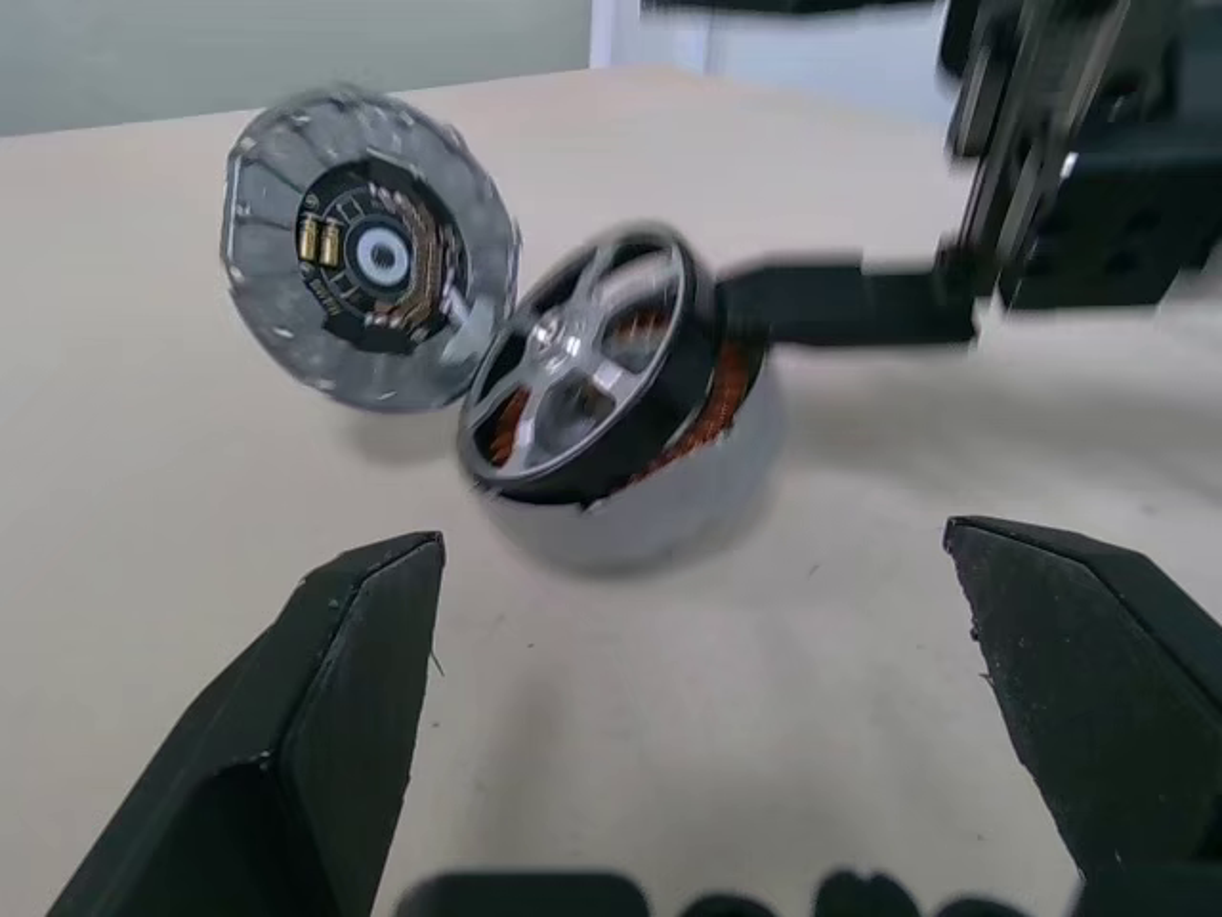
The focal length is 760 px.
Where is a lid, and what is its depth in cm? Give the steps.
Location: (371, 239)
Edges: (294, 377), (429, 118)
Size in the image = sqrt((429 - 294)**2 + (377 - 118)**2) = 292 px
True size ~ 7.8 cm
Distance = focal length * true size / size in the image = 760 * 7.8 / 292 = 20.3 cm
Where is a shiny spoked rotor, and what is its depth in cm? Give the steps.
Location: (596, 377)
Edges: (481, 482), (701, 274)
Size in the image = sqrt((701 - 481)**2 + (482 - 274)**2) = 303 px
True size ~ 7.2 cm
Distance = focal length * true size / size in the image = 760 * 7.2 / 303 = 18.1 cm
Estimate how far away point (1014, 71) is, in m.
0.14
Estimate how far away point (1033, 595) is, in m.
0.09
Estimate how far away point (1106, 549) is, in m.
0.08
